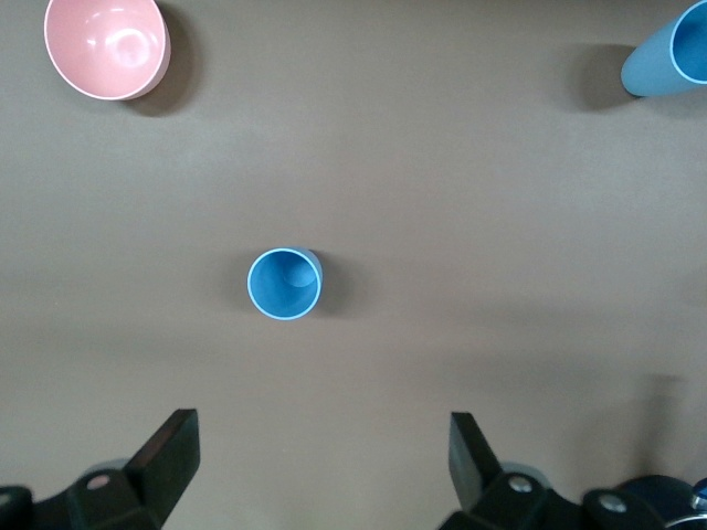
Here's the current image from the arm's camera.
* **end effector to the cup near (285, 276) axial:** 40.3 centimetres.
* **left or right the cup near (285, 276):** Left.
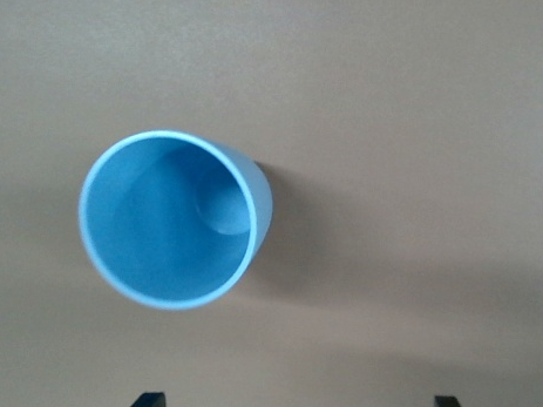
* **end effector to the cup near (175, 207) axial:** 12.5 centimetres.
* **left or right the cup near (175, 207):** Left.
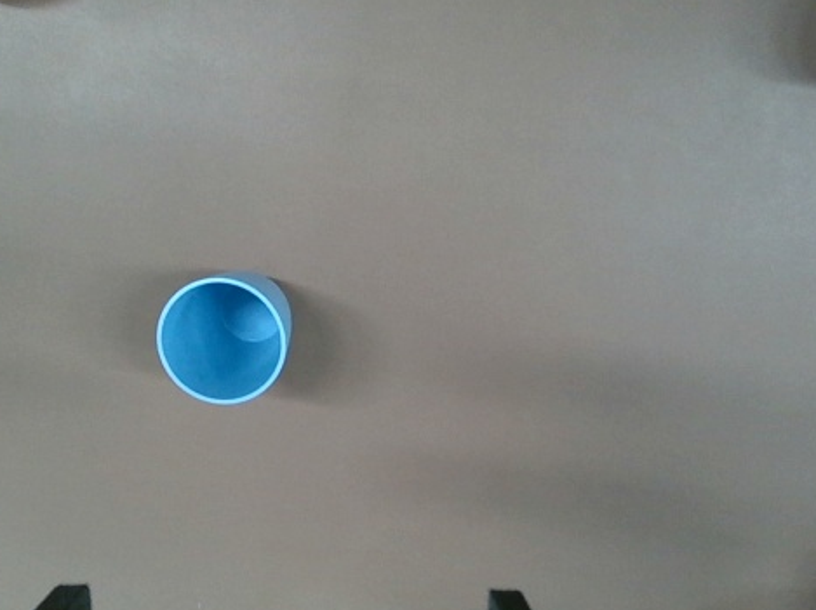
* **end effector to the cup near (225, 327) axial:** 35.4 centimetres.
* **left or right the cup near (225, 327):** Left.
